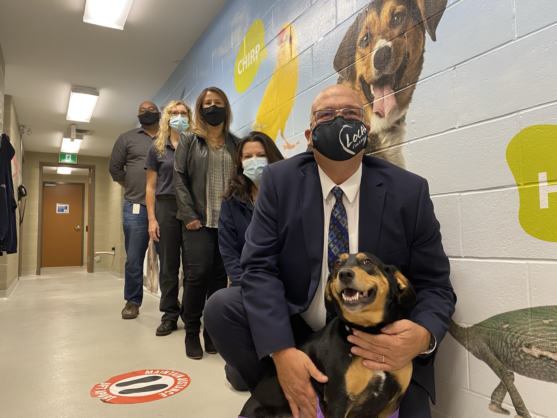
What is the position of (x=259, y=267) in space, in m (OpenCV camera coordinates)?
(-0.06, 0.18, 1.17)

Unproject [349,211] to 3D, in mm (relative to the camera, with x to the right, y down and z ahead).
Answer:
(227, 8, 1219)

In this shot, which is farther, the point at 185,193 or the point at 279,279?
the point at 185,193

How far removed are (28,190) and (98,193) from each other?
139cm

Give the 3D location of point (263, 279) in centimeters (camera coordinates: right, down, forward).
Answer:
(-4, 21, 114)

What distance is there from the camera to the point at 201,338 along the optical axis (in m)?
2.56

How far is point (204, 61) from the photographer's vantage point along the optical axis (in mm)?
3572

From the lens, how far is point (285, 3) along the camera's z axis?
2.31 m

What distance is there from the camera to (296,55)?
2191mm

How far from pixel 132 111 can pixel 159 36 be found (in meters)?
2.39

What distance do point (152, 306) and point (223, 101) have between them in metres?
2.42

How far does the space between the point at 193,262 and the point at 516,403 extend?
1660 mm

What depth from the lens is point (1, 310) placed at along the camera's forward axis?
3668mm

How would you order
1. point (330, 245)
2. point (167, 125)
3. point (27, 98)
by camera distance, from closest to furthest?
point (330, 245), point (167, 125), point (27, 98)

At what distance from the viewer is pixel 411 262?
1157mm

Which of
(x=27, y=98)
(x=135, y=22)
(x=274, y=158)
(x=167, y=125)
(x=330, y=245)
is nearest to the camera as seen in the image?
(x=330, y=245)

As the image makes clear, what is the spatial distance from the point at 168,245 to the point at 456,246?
188 cm

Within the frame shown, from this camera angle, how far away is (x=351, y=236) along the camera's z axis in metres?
1.19

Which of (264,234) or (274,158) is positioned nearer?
(264,234)

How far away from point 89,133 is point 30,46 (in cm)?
323

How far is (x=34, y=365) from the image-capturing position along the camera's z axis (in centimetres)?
198

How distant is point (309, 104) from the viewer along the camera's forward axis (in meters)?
2.05

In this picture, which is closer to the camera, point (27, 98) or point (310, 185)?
point (310, 185)
